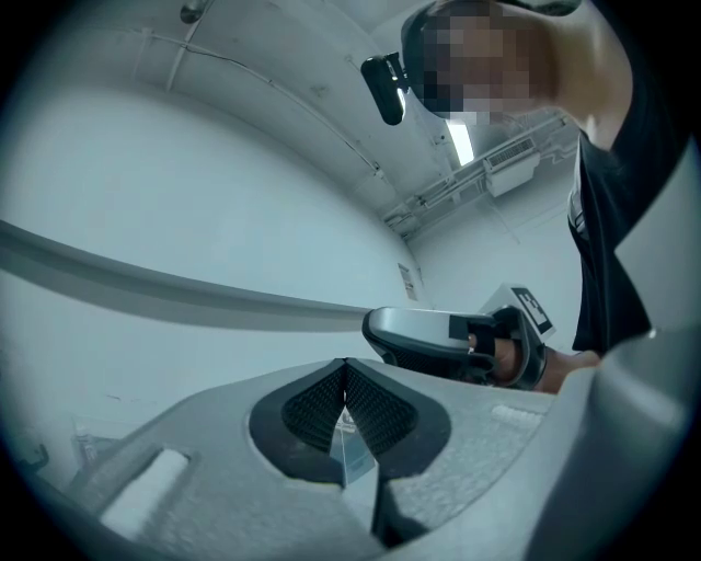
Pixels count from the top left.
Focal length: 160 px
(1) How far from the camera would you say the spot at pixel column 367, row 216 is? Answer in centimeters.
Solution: That's 220.7 cm.
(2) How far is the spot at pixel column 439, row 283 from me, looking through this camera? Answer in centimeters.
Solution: 264.4 cm, roughly.
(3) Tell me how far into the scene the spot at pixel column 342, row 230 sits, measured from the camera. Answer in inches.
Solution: Depth: 60.4 in.
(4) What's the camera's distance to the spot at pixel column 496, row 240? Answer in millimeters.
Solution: Close to 2086 mm.
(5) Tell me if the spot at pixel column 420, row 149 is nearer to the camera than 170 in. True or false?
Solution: true
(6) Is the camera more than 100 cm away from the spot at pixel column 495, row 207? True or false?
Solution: true
